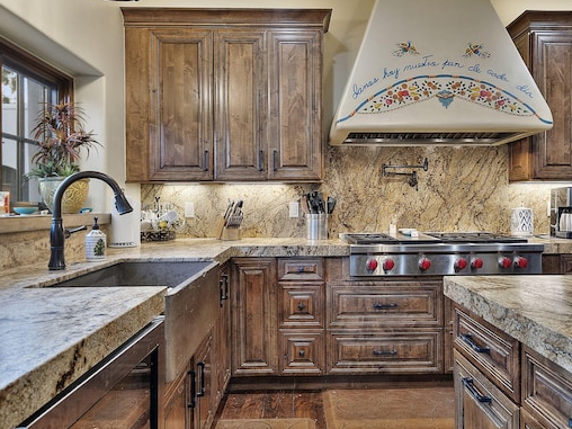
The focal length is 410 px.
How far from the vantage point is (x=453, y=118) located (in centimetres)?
261

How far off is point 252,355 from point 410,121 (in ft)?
5.94

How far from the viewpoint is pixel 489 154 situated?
327 centimetres

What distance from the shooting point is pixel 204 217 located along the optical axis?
3.32 meters

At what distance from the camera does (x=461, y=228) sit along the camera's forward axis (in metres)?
3.29

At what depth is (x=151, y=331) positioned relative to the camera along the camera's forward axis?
1.04m

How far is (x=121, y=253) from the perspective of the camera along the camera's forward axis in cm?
231

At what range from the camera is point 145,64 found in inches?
117

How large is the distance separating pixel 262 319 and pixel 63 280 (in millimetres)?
1355

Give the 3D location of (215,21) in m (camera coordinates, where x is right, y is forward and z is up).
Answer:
(-0.49, 2.93, 1.35)

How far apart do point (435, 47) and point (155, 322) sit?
249 cm

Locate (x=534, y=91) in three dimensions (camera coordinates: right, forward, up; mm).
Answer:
(1637, 2633, 809)

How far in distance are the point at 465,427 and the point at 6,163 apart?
2363mm

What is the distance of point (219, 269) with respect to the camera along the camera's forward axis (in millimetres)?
2250

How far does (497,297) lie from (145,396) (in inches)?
35.8

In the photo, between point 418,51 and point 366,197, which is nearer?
point 418,51

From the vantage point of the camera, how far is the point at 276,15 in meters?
2.91

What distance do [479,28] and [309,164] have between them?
1453 mm

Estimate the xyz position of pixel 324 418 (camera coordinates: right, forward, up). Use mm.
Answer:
(221, 2304, -1148)

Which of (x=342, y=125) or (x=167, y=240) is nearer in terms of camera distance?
(x=342, y=125)
